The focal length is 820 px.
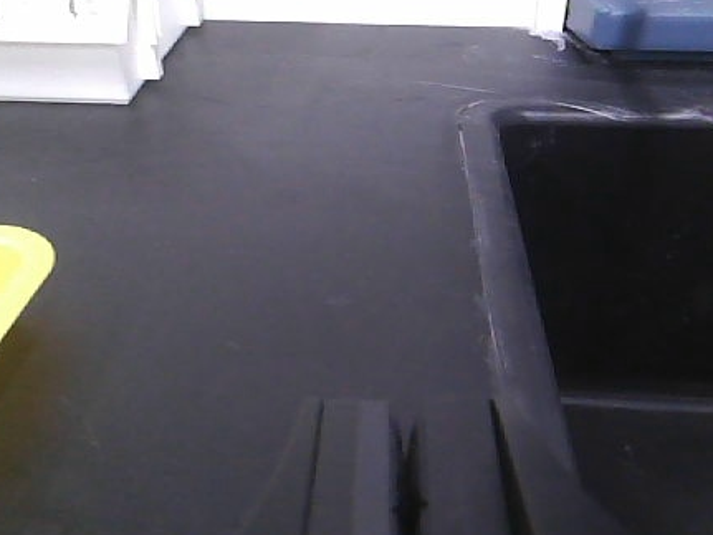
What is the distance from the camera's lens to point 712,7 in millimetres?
665

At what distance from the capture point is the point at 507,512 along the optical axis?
0.094 meters

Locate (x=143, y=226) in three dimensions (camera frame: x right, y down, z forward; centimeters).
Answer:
(-12.0, -2.4, 47.1)

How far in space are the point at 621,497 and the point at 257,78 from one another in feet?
1.438

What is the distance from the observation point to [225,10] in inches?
31.08

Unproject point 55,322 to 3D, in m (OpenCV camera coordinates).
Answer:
(-0.141, 0.026, 0.397)

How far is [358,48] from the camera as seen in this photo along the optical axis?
72.5 centimetres

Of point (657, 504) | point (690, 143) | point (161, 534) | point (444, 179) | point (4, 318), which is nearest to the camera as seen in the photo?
point (161, 534)

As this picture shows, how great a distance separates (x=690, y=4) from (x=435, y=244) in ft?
1.245

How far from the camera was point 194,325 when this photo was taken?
394 millimetres

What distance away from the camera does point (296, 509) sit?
0.093 meters

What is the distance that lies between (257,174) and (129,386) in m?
0.202

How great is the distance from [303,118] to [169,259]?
0.198 metres

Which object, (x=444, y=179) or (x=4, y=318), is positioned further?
(x=444, y=179)

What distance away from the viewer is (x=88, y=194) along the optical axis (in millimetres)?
503

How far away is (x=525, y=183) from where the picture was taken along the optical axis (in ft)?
2.025

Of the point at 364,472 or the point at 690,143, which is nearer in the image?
the point at 364,472

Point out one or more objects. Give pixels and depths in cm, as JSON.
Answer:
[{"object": "black sink", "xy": [698, 285], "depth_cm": 66.1}]
